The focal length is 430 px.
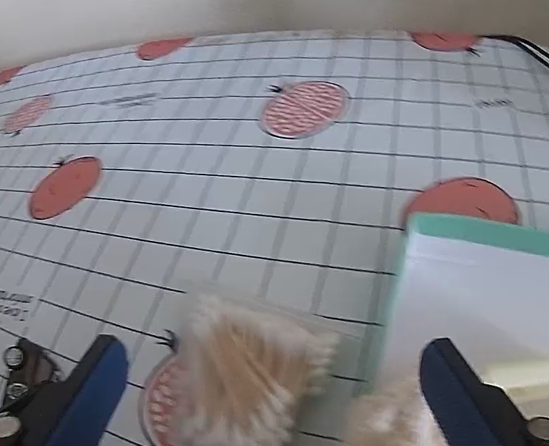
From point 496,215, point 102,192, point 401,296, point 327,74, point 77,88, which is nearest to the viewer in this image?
point 401,296

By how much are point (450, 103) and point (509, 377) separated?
8.42 inches

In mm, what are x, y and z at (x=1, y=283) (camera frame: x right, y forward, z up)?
(-202, 267, -45)

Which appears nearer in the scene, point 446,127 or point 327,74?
point 446,127

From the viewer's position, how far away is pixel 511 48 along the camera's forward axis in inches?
12.49

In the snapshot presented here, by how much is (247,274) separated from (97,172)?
16.8 centimetres

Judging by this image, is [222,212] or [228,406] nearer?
[228,406]

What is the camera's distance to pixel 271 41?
1.273ft

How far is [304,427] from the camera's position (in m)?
0.176

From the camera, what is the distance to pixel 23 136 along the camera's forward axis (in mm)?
390

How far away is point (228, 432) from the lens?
0.156m

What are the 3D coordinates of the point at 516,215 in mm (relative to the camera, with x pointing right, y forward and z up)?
(141, 221, 5)

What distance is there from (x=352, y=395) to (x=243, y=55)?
31.8cm

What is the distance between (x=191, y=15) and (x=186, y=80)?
0.155 meters

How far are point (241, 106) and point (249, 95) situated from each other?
1.4 cm

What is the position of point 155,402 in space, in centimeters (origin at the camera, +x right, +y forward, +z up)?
(-6.0, 19.6, -9.0)

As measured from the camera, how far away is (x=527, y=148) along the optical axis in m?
0.248

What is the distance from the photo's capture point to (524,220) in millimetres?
217

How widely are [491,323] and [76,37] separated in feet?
2.055

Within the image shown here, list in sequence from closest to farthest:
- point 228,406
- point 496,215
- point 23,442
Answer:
point 23,442 → point 228,406 → point 496,215

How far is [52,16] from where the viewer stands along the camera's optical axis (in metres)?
0.518

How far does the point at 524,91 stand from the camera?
28.3 cm

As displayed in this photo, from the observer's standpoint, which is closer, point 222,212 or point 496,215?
point 496,215
